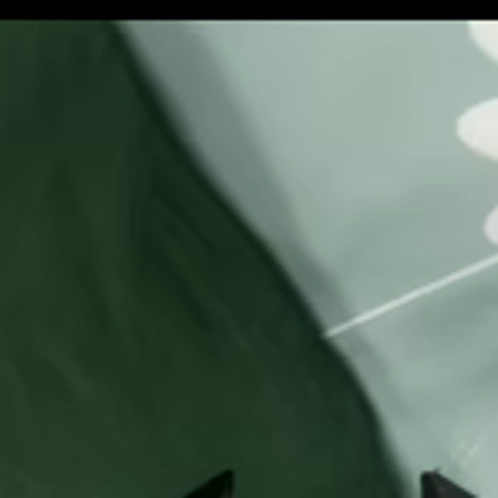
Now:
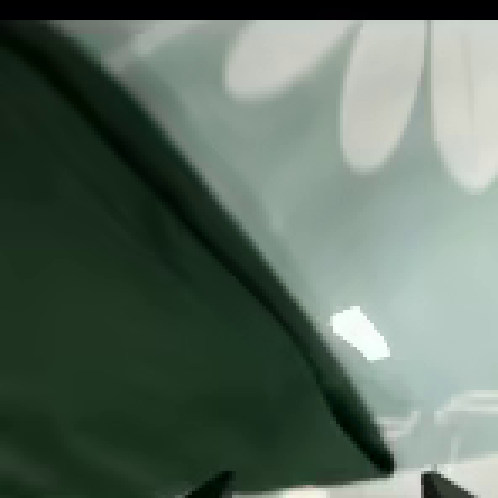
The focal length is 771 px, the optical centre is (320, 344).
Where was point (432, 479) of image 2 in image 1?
on the gripper
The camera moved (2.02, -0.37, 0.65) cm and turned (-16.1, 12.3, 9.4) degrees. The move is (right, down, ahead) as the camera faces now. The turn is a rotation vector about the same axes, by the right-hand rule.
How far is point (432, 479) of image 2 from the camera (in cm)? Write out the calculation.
Same point in image 1: it moves with the camera, so can't triangulate
Depth by eye ≈ 19.0 cm
